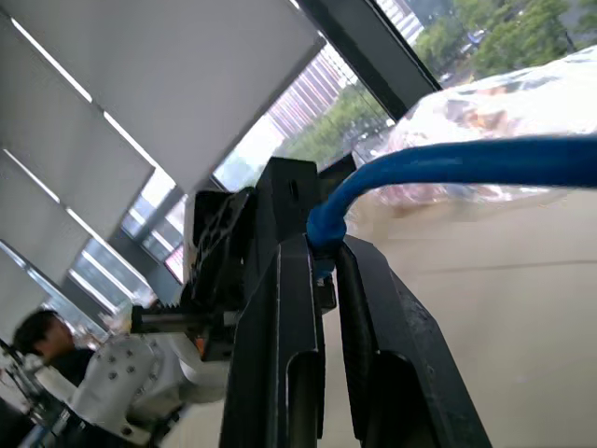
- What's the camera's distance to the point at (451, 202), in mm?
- It's roughly 432 mm from the lens.
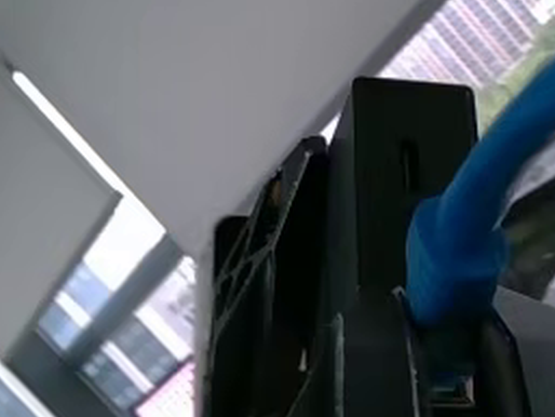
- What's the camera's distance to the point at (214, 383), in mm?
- It's roughly 165 mm from the lens.
